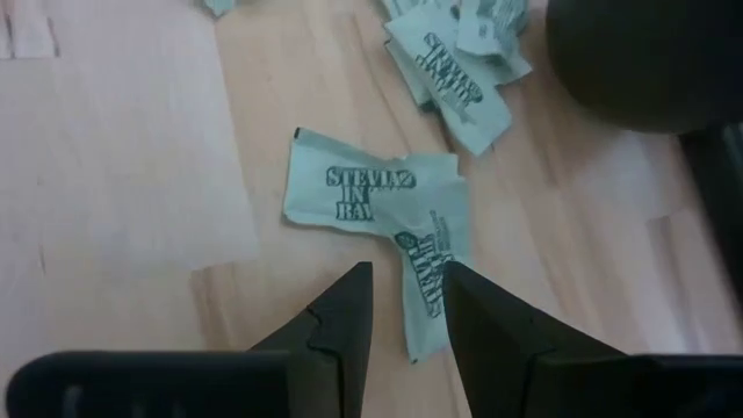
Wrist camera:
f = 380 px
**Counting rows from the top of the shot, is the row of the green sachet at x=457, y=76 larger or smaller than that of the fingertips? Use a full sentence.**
The row number is smaller for the green sachet at x=457, y=76.

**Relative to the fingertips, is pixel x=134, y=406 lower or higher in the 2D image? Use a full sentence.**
Pixel x=134, y=406 is lower in the 2D image.

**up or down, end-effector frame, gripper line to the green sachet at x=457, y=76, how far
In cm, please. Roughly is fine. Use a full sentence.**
From the hand camera's perspective, the green sachet at x=457, y=76 is offset from the gripper centerline by 5 cm up.

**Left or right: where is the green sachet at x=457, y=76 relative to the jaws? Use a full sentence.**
In the photo, the green sachet at x=457, y=76 is found to the right of the gripper.

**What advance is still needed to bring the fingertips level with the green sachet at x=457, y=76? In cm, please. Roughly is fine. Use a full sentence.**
The axial distance from the jaws to the green sachet at x=457, y=76 is 7 cm.

